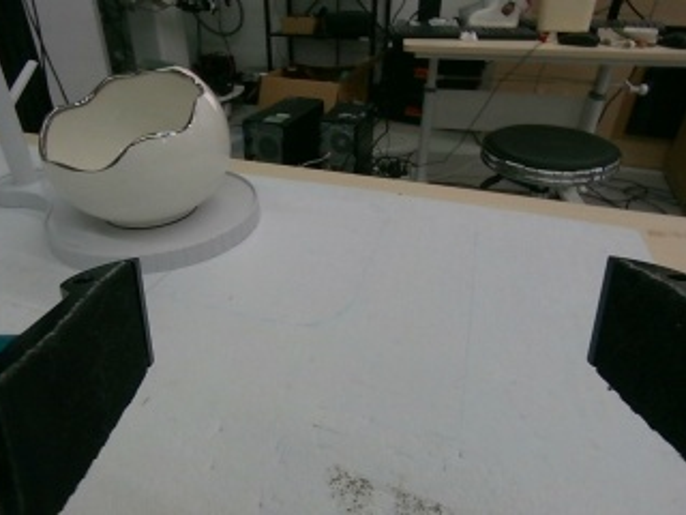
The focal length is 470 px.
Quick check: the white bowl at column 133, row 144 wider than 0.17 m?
no
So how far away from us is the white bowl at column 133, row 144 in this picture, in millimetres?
approx. 290 mm
